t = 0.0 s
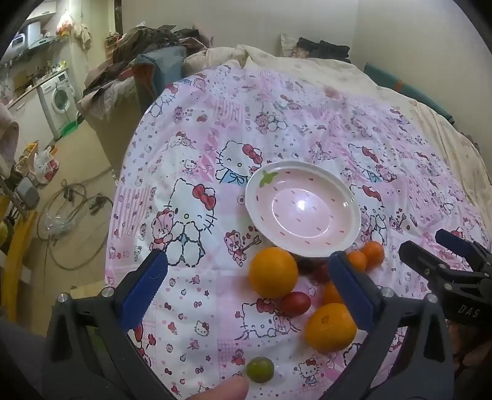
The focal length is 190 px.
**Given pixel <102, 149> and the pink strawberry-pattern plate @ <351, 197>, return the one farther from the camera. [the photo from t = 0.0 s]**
pixel <102, 149>

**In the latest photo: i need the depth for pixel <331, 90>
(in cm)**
65.2

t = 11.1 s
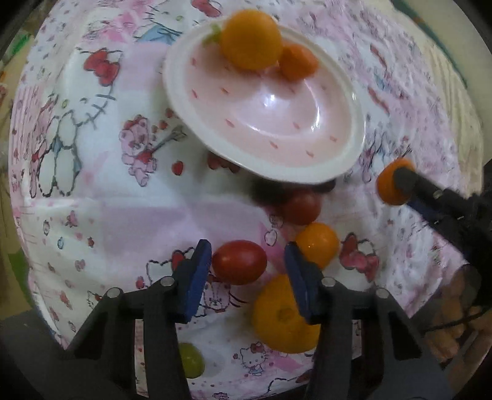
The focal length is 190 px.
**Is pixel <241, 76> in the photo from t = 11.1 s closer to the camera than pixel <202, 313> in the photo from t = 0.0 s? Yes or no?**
yes

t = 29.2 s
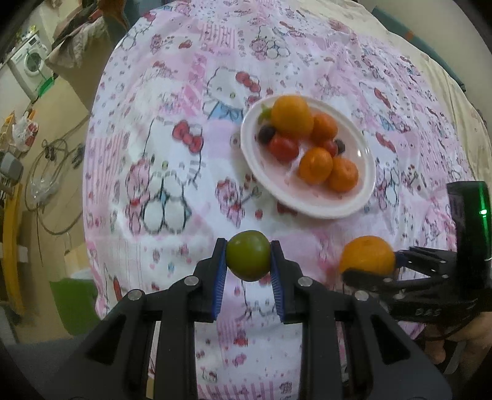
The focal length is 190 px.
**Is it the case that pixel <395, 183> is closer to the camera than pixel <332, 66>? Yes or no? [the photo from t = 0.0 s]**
yes

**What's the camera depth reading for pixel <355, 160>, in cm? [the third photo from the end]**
40.8

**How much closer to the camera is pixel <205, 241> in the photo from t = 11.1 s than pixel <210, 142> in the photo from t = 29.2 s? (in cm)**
11.0

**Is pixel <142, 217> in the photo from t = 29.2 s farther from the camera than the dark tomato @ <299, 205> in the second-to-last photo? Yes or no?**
yes

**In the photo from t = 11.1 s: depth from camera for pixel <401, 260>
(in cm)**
19.2

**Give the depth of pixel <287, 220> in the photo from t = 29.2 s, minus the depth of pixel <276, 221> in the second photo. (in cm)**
6.2

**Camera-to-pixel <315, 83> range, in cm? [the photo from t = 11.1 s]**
18.0

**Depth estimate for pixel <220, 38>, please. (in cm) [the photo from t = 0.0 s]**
102.9

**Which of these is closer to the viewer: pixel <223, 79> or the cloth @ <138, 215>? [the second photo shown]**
cloth @ <138, 215>

